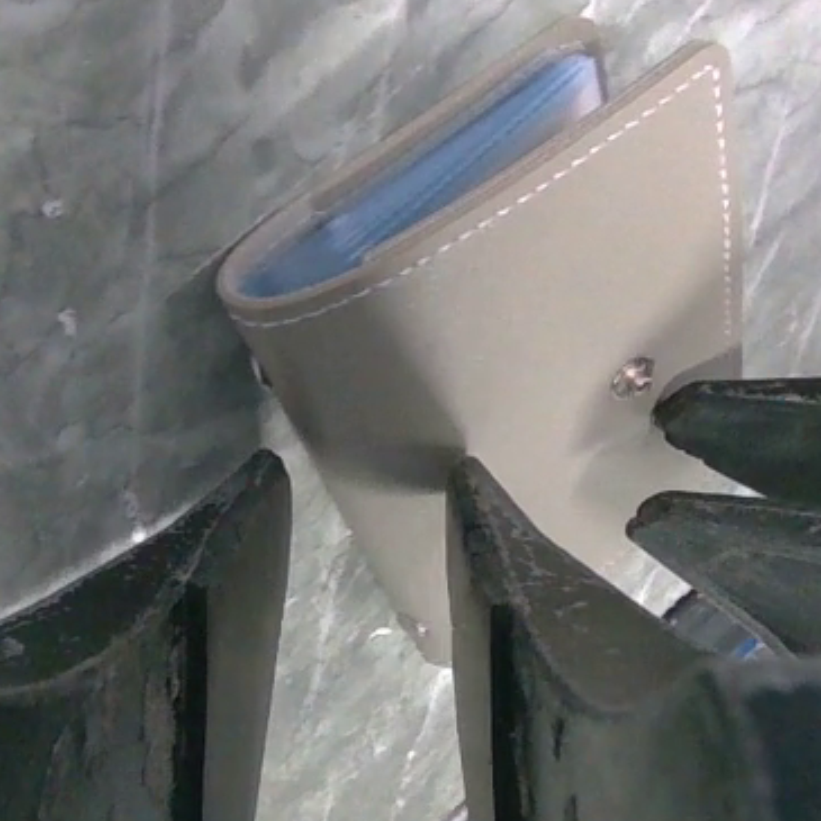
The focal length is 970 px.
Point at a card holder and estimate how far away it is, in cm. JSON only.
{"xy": [482, 295], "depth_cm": 13.1}
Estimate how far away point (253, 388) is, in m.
0.15
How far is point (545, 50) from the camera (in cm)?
15.2
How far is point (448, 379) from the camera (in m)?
0.14
